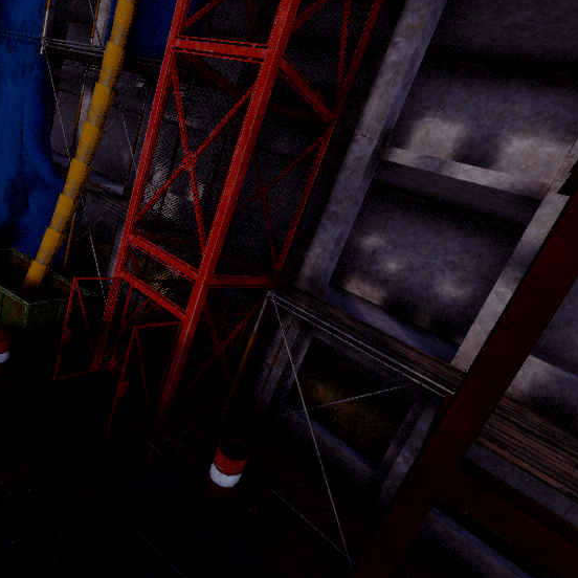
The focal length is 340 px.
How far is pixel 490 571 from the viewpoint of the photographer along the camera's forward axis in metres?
6.65

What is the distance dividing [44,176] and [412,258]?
12279 mm

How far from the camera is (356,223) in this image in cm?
1219

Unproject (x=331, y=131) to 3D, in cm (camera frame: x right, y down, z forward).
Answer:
(96, -360, 791)

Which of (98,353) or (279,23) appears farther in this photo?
(98,353)

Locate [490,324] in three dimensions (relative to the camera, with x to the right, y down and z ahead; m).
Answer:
(3.88, 0.69, 6.56)

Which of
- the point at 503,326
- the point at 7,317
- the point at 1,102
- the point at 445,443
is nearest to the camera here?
the point at 503,326

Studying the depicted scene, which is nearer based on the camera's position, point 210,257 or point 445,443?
point 445,443

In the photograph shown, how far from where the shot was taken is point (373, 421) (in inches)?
418

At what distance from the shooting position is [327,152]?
809 cm

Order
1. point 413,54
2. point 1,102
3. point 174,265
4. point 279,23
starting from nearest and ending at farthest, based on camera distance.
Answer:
point 279,23 < point 174,265 < point 413,54 < point 1,102

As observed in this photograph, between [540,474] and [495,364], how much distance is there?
1685 mm

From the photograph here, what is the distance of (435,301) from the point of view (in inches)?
429

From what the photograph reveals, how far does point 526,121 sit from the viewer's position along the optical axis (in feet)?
32.0

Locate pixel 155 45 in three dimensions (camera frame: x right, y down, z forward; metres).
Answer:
(-3.40, -6.15, 8.72)

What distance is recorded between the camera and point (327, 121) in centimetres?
762

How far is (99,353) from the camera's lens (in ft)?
27.3

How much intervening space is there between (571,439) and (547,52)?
927 cm

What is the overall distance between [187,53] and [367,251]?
7.83 metres

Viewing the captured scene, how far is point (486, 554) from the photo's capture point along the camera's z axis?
6.68 m

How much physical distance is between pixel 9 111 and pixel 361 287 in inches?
592

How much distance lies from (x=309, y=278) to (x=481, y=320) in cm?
385
